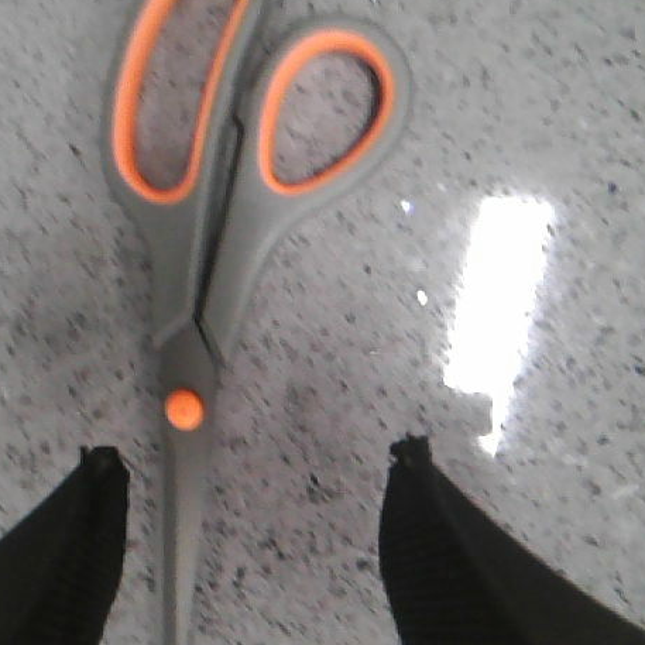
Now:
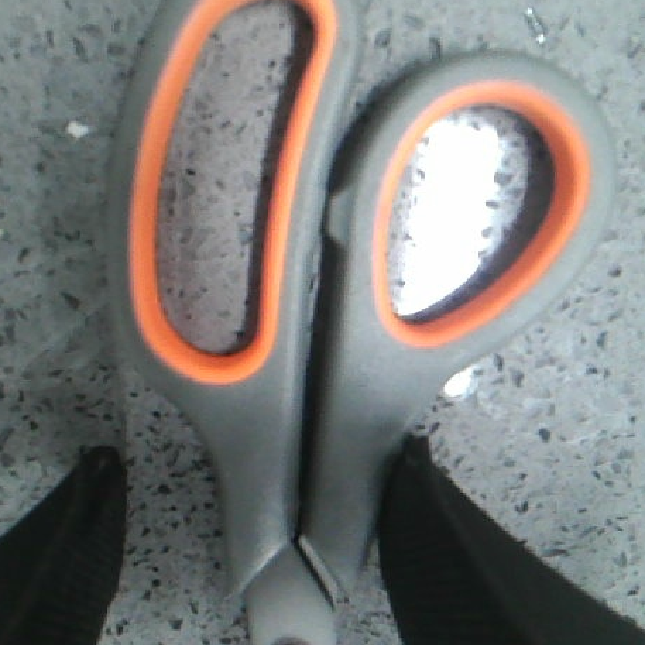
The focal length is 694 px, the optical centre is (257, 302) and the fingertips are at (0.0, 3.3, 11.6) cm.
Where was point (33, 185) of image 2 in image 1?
[60, 76]
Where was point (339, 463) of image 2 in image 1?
[227, 266]
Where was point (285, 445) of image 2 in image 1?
[196, 251]
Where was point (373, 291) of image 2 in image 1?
[258, 152]
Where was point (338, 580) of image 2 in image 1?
[220, 351]
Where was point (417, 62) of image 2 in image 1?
[299, 19]
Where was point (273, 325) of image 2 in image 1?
[195, 168]
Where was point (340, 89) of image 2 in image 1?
[251, 26]
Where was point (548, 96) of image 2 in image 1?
[375, 44]
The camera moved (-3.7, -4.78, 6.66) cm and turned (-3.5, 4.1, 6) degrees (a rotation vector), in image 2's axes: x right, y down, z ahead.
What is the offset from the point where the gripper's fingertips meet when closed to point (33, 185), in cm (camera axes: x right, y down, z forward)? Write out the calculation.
In image 1: (60, 76)
Lens distortion: small
Without the rotation = (60, 76) rotated by (3.5, -4.1, -6) degrees = (-26, 48)
Parallax in y = 48 - 185 = -137 px
Pixels from centre = 48 - 302 = -254 px
Depth = (focal length * move down - pixels from centre * move ahead) / parallax = (694 * (-4.78) - (-254) * 6.66) / (-137) = (-3317.32 - (-1691.64)) / (-137) = -1625.68 / (-137) = 11.9 cm
Right of the camera = (x - centre x) * depth / focal length = (33 - 257) * 11.9 / 694 = -3.8 cm
Down from the camera = (y - centre y) * depth / focal length = (185 - 302) * 11.9 / 694 = -2.0 cm
Offset = (right, down, depth) - fingertips = (-3.8, -2.0, 11.9) - (0.0, 3.3, 11.6) = (-3.8, -5.3, 0.3) cm
Would the fingertips close on that exact spot? no
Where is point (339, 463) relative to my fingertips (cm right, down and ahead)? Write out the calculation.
In image 1: (227, 266)
Lens distortion: small
Without the rotation = (227, 266) rotated by (3.5, -4.1, -6) degrees = (171, 229)
Parallax in y = 229 - 463 = -234 px
Pixels from centre = 229 - 302 = -73 px
Depth = (focal length * move down - pixels from centre * move ahead) / parallax = (694 * (-4.78) - (-73) * 6.66) / (-234) = (-3317.32 - (-486.18)) / (-234) = -2831.14 / (-234) = 12.1 cm
Right of the camera = (x - centre x) * depth / focal length = (339 - 257) * 12.1 / 694 = 1.4 cm
Down from the camera = (y - centre y) * depth / focal length = (463 - 302) * 12.1 / 694 = 2.8 cm
Offset = (right, down, depth) - fingertips = (1.4, 2.8, 12.1) - (0.0, 3.3, 11.6) = (1.4, -0.5, 0.5) cm
Would the fingertips close on that exact spot? maybe
